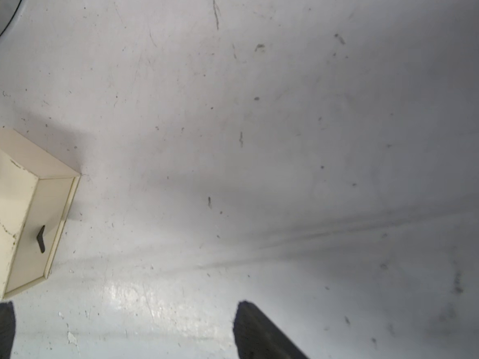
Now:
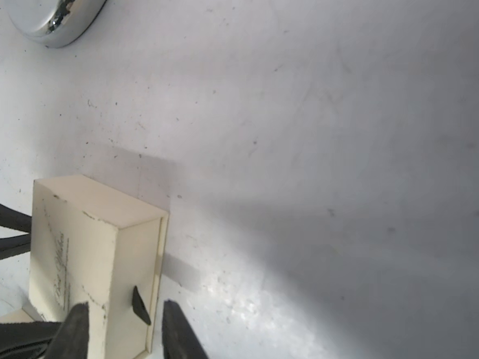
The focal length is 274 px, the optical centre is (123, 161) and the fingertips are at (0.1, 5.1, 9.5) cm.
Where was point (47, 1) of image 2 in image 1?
out of view
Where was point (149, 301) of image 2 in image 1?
[52, 240]
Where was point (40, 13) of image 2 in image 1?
out of view
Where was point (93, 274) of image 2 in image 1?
[11, 210]
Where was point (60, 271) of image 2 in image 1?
out of view
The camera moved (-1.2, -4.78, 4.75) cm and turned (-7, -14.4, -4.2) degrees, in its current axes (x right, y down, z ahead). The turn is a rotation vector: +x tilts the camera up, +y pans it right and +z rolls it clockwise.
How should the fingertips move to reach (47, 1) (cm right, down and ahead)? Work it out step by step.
Match in image 1: out of view, so can't triangulate
Estimated depth: about 17.8 cm
Right of the camera: about -4.9 cm
Down from the camera: about -9.7 cm
Offset = (right, down, depth) - fingertips = (-4.9, -9.7, 17.8) - (0.1, 5.1, 9.5) = (-5.0, -14.8, 8.3) cm
Would the fingertips close on that exact spot? no
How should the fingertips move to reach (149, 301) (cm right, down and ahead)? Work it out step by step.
Match in image 1: (52, 240)
Lens distortion: small
Without the rotation = (52, 240) rotated by (7, 14.4, 4.2) degrees = (119, 200)
Parallax in y = 200 - 301 = -101 px
Pixels from centre = 200 - 161 = 39 px
Depth = (focal length * move down - pixels from centre * move ahead) / parallax = (274 * (-4.78) - 39 * 4.75) / (-101) = (-1309.72 - 185.25) / (-101) = -1494.97 / (-101) = 14.8 cm
Right of the camera: about 1.4 cm
Down from the camera: about 7.1 cm
Offset = (right, down, depth) - fingertips = (1.4, 7.1, 14.8) - (0.1, 5.1, 9.5) = (1.3, 2.0, 5.3) cm
Would the fingertips close on that exact spot? no
